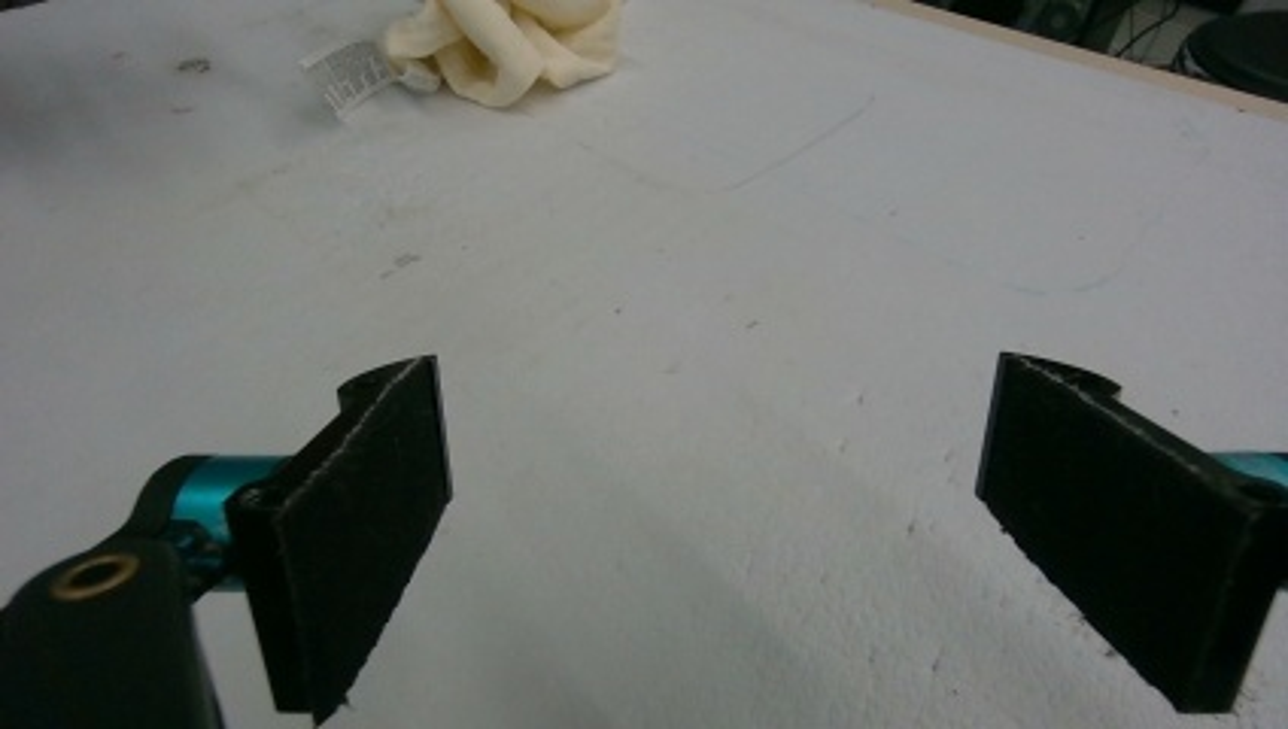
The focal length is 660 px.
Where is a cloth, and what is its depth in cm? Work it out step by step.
Position in the image: (490, 47)
Edge pixels: (387, 53), (615, 53)
Span in pixels = 615 - 387 = 228 px
True span ~ 11.1 cm
Depth = focal length * true span / span in pixels = 660 * 11.1 / 228 = 32.1 cm
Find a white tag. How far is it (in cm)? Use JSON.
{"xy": [347, 68], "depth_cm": 31.2}
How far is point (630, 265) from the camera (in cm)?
23.3
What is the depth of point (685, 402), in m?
0.190
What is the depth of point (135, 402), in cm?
19.4
